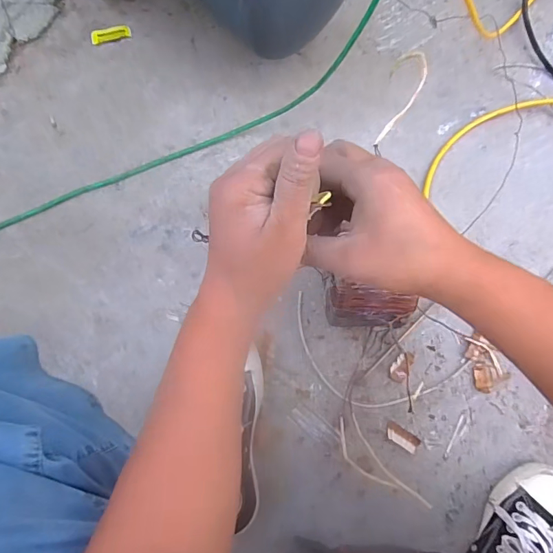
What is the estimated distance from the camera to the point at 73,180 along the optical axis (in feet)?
2.13

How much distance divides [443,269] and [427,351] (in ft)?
1.32

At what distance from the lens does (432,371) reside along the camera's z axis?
610 mm

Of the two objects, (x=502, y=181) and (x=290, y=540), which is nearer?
(x=290, y=540)

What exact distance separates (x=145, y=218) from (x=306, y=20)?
371mm

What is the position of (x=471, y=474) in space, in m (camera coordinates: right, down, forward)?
(0.273, 0.277, 0.580)

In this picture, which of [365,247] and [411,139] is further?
[411,139]

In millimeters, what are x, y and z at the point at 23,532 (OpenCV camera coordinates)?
(-151, 153, 247)

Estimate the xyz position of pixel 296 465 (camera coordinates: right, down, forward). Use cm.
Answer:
(2.7, 26.3, 57.8)

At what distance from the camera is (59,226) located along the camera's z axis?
63.6 cm

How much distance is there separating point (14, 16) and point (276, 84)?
0.44 m

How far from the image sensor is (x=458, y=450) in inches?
23.05

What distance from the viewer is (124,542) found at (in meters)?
0.24

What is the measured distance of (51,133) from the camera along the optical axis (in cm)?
66.4

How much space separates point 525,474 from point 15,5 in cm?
104.6

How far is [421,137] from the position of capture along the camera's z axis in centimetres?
68.3

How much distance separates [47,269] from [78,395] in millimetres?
280

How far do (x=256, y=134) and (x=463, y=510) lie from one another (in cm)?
63.6

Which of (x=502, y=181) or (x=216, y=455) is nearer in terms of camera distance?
(x=216, y=455)

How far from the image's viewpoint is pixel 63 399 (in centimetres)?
40.5

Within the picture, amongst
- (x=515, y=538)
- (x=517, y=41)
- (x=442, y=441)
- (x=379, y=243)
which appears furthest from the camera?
(x=517, y=41)

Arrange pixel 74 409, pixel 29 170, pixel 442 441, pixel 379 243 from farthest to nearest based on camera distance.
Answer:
pixel 29 170
pixel 442 441
pixel 74 409
pixel 379 243

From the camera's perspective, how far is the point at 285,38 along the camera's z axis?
0.58 metres
